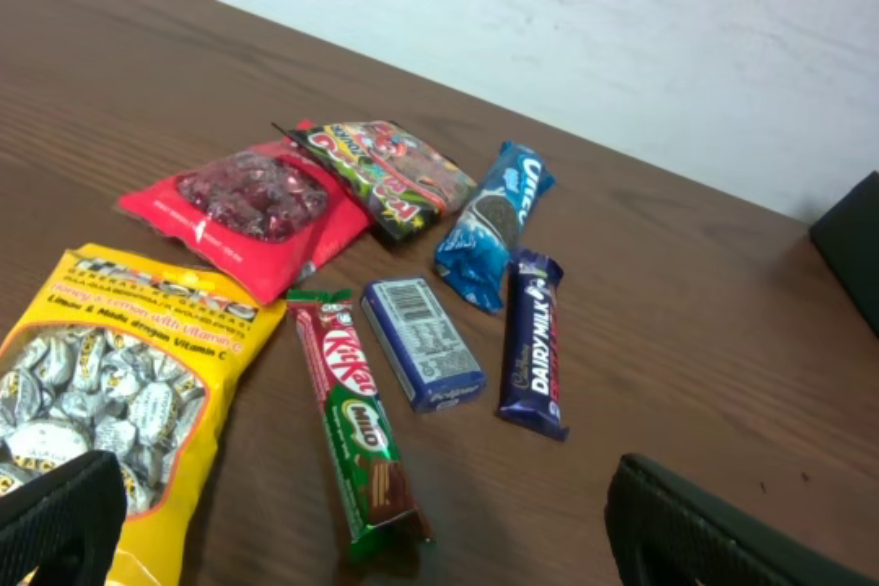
(1) How far do the fingertips need to slide left or right to match up with the yellow bag at pixel (83, 391)? Tell me briefly.
Solution: 110mm left.
(2) closer to the fingers: the KitKat-Milo bar or the red bag at pixel (246, 202)
Answer in a sentence.
Solution: Go with the KitKat-Milo bar.
(3) What depth does the camera see the yellow bag at pixel (83, 391) at? Tell me briefly.
Solution: About 210mm.
